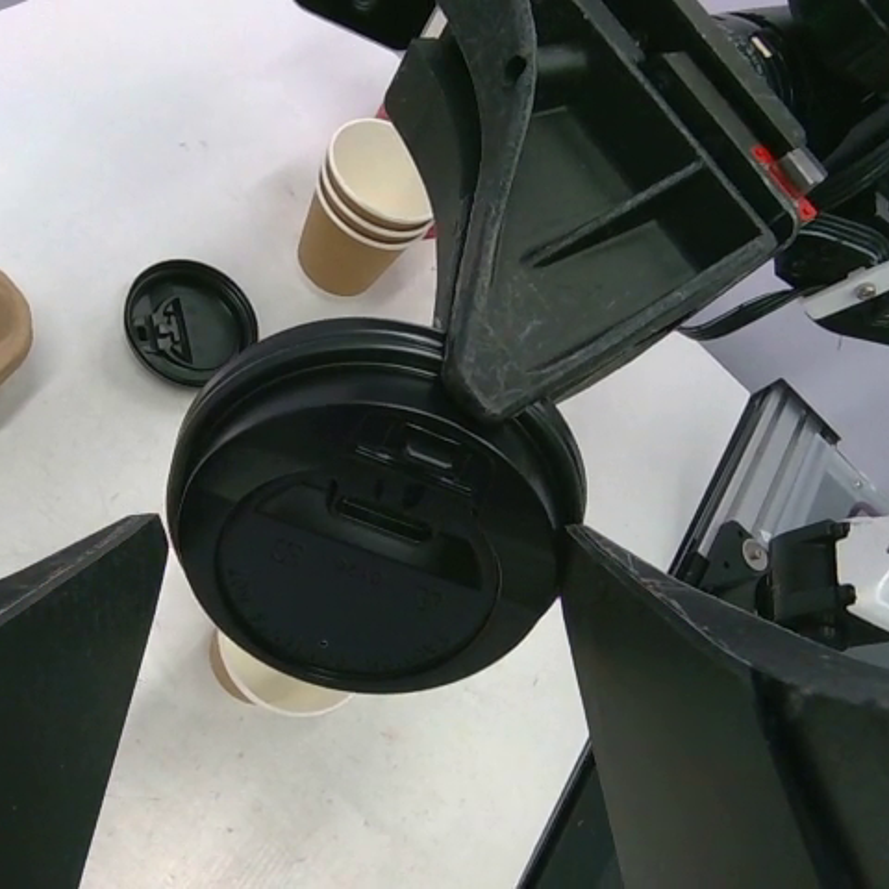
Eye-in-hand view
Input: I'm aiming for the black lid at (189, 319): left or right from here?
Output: left
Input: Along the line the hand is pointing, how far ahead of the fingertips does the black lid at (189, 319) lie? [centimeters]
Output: 30.8
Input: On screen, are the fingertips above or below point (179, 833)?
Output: above
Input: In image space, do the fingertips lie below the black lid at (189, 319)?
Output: yes
